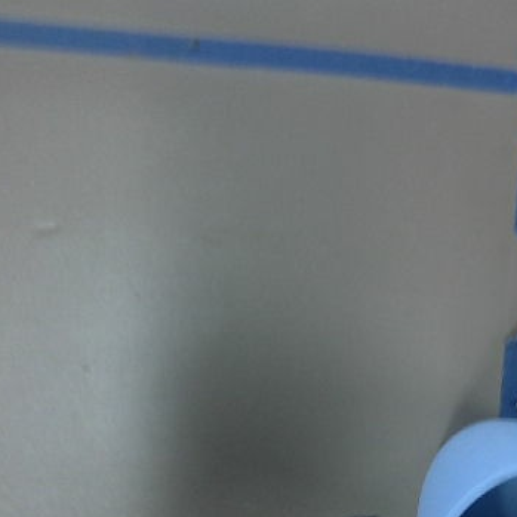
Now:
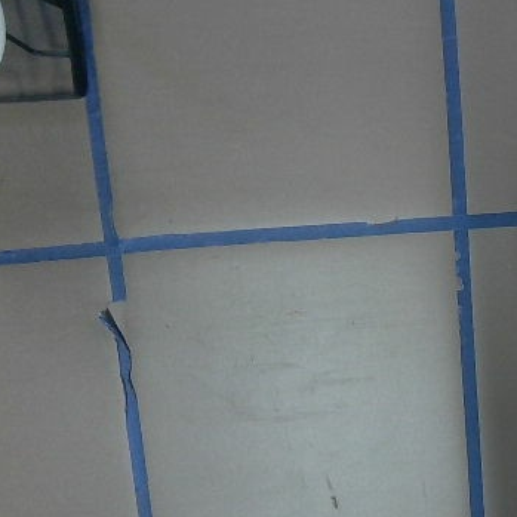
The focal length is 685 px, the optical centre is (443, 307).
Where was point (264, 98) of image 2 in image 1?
out of view
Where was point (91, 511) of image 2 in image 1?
out of view
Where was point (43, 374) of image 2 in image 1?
out of view
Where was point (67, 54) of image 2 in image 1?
out of view
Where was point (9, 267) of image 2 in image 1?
out of view
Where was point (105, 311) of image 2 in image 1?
out of view
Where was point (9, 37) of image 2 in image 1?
out of view
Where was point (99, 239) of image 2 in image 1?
out of view
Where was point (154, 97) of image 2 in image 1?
out of view
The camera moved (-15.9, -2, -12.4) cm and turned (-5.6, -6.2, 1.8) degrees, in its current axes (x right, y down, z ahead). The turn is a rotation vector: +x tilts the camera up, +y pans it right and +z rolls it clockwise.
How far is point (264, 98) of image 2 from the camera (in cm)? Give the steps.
In image 1: out of view, so can't triangulate
Estimated depth ≈ 46.4 cm
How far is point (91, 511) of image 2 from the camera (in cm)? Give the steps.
In image 1: out of view, so can't triangulate
Estimated depth ≈ 50.6 cm
